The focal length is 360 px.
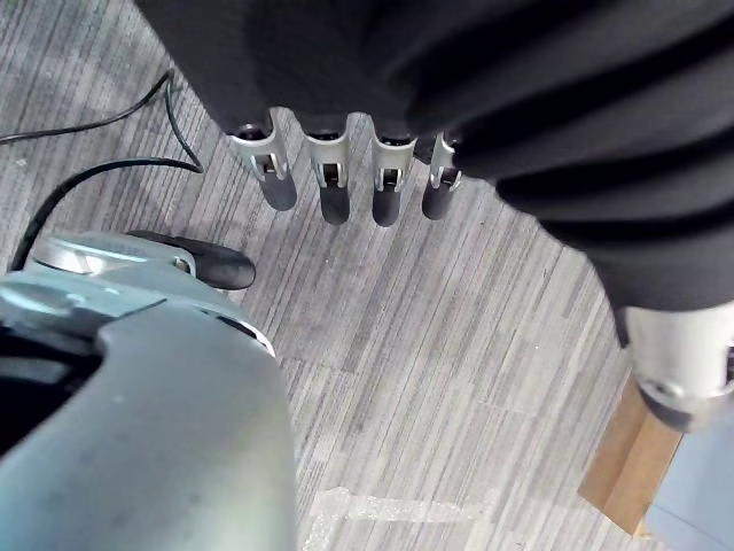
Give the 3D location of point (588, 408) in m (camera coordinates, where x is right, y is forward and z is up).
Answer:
(0.681, 1.151, -0.351)

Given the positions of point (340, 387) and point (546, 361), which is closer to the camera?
point (340, 387)

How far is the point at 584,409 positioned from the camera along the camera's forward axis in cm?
114.4

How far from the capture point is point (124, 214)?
1.762ft

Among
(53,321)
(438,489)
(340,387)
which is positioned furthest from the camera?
(438,489)

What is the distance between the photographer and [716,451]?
98.1 cm

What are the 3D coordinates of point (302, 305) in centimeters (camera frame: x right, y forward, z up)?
(-13.8, 67.0, -1.5)

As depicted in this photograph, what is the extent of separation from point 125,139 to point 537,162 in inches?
25.33

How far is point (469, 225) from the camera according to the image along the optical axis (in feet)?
2.514

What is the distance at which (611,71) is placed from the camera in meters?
0.041

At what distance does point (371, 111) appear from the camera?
8.0 centimetres

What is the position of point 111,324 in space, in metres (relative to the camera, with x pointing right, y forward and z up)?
(-0.114, 0.155, -0.011)

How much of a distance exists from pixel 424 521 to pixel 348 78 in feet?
3.621

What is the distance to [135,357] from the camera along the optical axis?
138mm

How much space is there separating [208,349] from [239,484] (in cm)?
7.0

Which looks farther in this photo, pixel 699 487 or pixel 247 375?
pixel 699 487

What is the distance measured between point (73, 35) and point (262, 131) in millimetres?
606

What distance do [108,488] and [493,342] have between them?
88.4 centimetres

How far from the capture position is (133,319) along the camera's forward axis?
0.166 meters

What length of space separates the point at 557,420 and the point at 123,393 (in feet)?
3.991

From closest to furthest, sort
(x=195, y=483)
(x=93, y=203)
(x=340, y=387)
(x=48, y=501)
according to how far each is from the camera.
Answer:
(x=48, y=501) < (x=195, y=483) < (x=93, y=203) < (x=340, y=387)

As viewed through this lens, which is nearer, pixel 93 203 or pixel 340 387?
pixel 93 203

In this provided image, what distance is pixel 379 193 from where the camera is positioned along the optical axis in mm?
175
